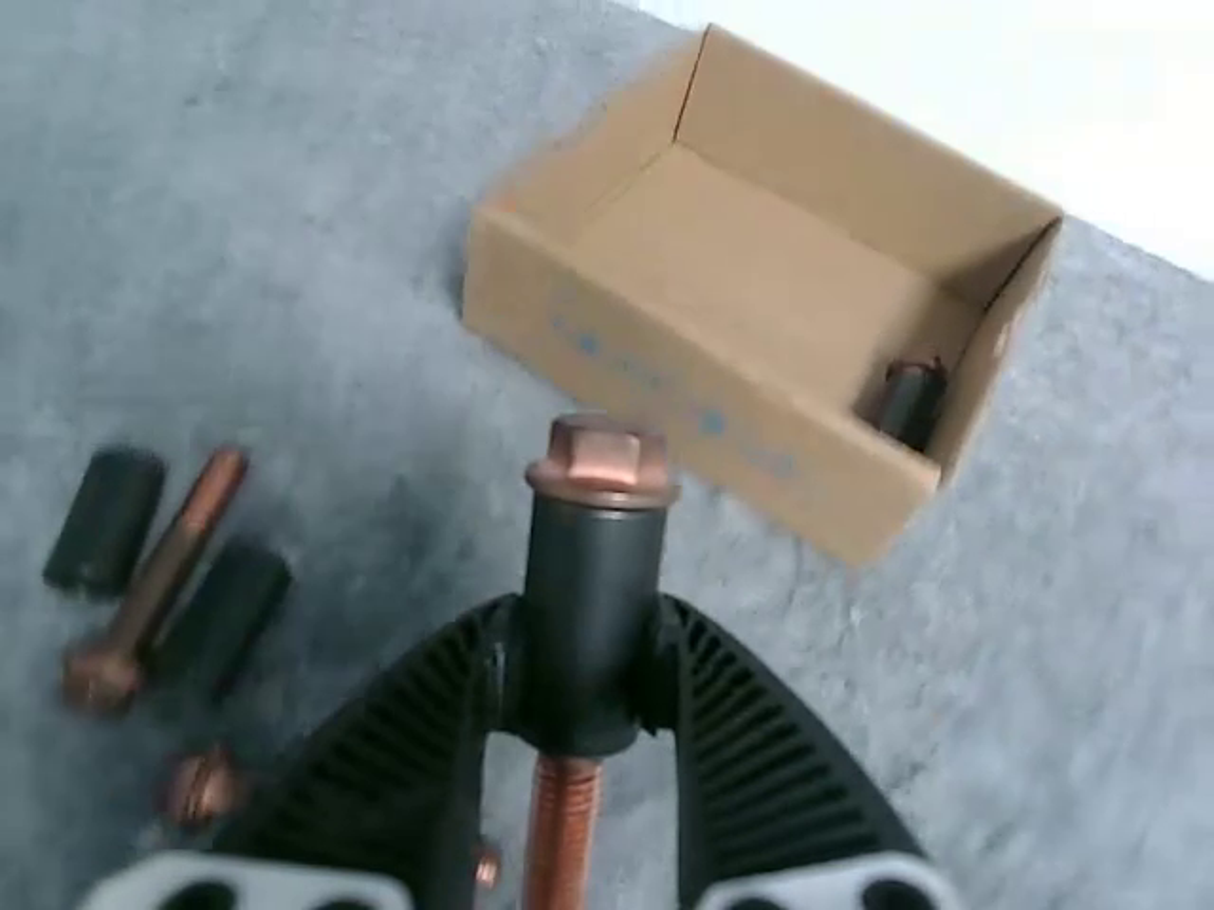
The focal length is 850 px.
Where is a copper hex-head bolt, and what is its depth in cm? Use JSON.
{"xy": [604, 463], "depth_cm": 11.3}
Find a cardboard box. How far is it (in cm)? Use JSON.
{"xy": [717, 260], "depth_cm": 32.9}
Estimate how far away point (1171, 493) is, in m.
0.308
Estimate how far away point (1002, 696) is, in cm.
24.6
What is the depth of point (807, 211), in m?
0.355
